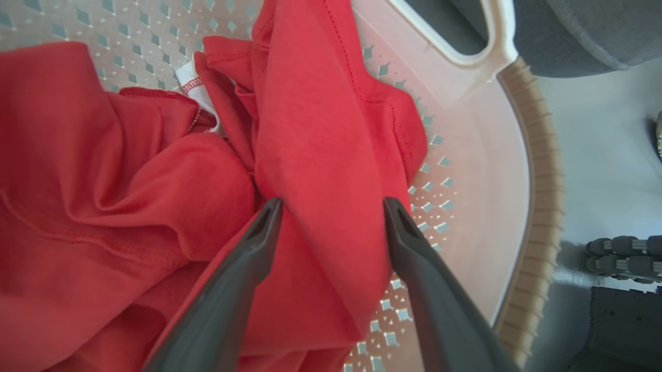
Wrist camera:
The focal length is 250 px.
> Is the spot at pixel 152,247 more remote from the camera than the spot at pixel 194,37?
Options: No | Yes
No
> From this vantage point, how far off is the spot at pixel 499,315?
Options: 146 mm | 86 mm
86 mm
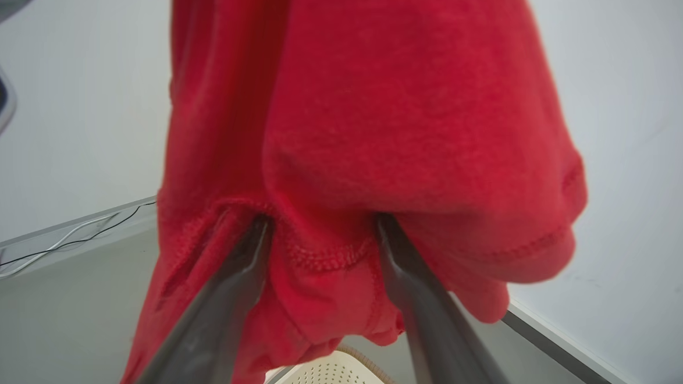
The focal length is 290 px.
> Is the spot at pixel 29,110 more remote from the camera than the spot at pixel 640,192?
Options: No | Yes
Yes
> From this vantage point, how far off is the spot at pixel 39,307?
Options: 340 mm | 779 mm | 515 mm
515 mm
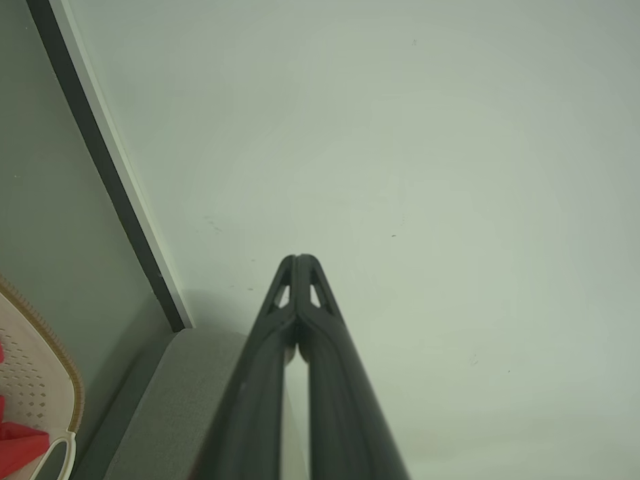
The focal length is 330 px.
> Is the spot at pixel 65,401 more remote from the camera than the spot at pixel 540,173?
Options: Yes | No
No
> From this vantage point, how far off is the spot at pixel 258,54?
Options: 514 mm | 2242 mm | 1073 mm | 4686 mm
514 mm
